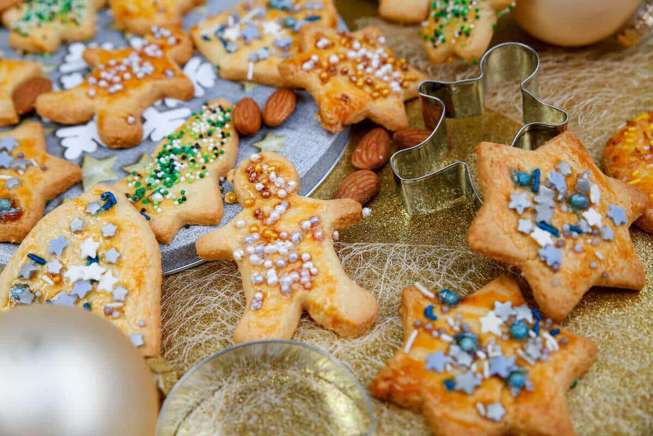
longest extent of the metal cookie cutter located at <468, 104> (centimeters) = 7.2
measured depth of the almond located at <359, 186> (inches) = 12.9
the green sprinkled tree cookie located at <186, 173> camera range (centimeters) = 32.3
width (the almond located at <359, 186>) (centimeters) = 1.2
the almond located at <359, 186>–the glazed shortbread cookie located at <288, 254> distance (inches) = 1.8
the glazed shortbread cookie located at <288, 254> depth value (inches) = 11.7
